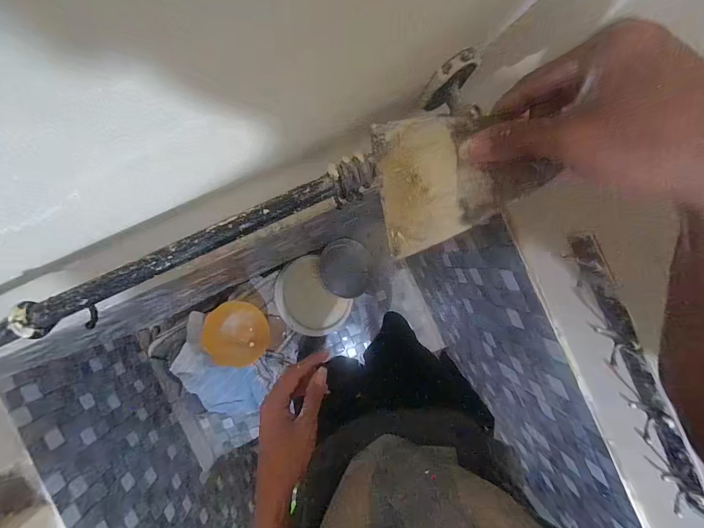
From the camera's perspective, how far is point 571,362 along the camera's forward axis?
499 mm

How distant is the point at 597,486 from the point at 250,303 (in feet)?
3.333

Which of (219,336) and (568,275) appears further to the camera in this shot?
(219,336)

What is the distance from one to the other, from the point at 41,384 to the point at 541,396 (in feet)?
3.752

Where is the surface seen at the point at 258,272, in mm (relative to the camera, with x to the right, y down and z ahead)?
(-346, 29, 1175)

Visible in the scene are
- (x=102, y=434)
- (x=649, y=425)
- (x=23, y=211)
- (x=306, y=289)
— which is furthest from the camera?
(x=306, y=289)

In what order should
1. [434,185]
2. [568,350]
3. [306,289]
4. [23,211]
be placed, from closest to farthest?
1. [434,185]
2. [568,350]
3. [23,211]
4. [306,289]

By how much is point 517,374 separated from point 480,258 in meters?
0.293

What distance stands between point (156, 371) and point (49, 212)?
0.723 metres

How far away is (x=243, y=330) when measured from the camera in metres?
1.131

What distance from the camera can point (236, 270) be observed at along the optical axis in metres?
1.157

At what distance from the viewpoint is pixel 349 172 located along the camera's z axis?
0.219 m

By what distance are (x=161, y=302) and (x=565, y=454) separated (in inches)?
47.35

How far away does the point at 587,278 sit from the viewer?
0.390 meters

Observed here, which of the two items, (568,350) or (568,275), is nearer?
(568,275)

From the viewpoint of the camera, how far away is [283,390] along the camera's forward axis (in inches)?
13.03

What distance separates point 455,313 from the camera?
0.941 m

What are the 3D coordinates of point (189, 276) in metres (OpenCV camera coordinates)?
(-0.577, 0.045, 1.116)

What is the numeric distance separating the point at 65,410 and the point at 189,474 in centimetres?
50.5

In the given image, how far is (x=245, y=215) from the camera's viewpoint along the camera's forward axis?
216 millimetres

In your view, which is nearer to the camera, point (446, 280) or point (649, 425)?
point (649, 425)

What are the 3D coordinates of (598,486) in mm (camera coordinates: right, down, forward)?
(443, 401, 580)

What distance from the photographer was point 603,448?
0.514 m
